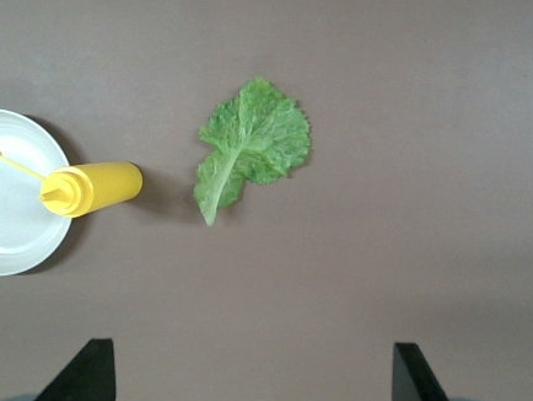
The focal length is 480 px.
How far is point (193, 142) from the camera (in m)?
0.568
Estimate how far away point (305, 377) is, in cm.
58.1
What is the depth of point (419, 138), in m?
0.556
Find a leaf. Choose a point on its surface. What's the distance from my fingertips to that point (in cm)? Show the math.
Where the fingertips would meet: pixel (257, 353), depth ~ 16.4 cm
Leaf: pixel (257, 132), depth ~ 54.8 cm
Ahead = object depth - fingertip depth = 54.8 - 16.4 = 38.4 cm
Right of the fingertips ~ -2.6 cm
Down from the fingertips ~ -11.5 cm
Total distance = sqrt(ahead**2 + right**2 + down**2) = sqrt(38.4**2 + (-2.6)**2 + (-11.5)**2) = 40.2 cm
